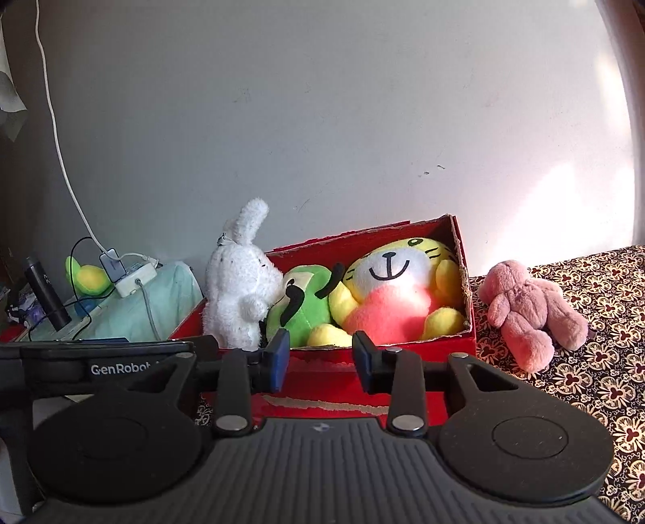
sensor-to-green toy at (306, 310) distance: 0.27 meters
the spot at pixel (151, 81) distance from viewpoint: 0.42 meters
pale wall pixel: (323, 101)
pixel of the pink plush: (532, 310)
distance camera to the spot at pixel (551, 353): 0.22 meters
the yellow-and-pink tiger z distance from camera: 0.24 meters
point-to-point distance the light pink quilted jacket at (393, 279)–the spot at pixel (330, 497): not in the image
